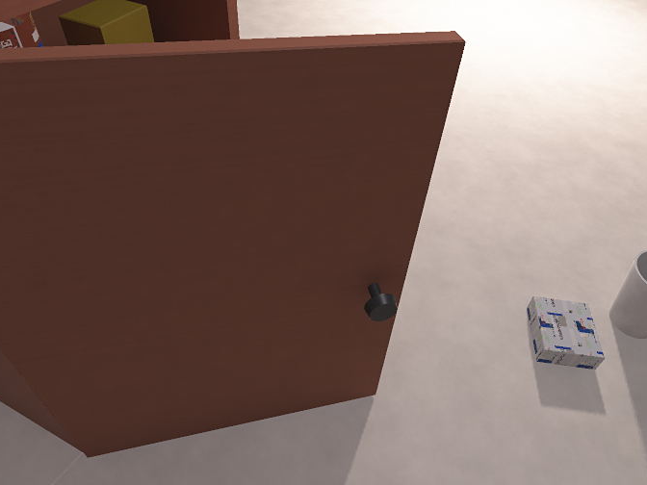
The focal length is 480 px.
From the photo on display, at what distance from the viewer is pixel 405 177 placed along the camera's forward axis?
33.2 centimetres

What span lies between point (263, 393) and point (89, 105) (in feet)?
1.125

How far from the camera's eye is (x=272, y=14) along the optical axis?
1.368 metres

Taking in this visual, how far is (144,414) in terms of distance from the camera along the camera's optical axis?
18.63 inches

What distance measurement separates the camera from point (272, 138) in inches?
11.22

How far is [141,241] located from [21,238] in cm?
6.6

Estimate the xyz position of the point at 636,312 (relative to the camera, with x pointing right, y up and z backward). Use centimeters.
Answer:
(40.8, -9.1, -61.2)

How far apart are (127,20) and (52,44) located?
0.115 metres

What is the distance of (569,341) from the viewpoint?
60.1 centimetres

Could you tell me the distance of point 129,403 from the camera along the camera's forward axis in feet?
1.486

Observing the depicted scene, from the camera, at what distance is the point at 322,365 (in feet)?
1.602

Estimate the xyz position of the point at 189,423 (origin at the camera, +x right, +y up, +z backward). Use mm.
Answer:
(-140, -189, -508)

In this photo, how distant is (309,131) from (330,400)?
0.361 meters

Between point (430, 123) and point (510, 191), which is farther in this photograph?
point (510, 191)

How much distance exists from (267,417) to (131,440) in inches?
5.51

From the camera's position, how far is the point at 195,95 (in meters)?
0.256

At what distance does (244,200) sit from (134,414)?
27.8 centimetres

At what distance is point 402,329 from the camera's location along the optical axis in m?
0.638

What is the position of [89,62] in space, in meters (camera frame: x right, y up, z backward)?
(-0.111, 0.085, -0.232)
